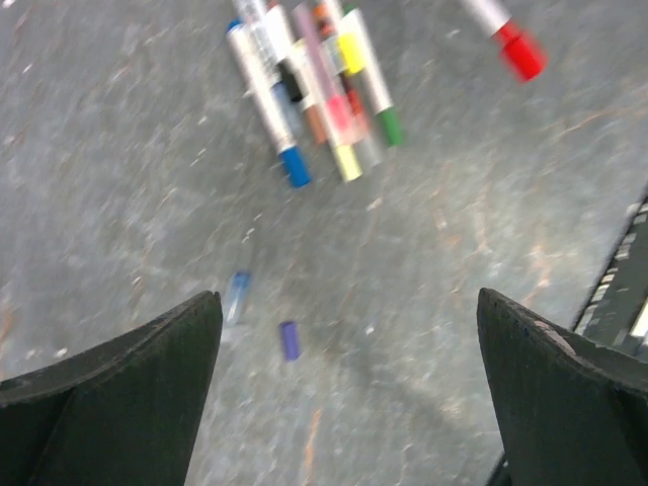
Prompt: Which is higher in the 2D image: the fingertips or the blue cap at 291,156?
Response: the blue cap at 291,156

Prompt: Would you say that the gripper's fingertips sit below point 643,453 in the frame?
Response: no

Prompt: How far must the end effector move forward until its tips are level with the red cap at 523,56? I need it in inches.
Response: 11.3

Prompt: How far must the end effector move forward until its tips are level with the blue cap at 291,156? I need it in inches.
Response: 7.9

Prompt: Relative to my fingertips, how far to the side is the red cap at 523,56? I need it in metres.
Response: 0.153 right

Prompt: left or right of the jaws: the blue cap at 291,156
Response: left

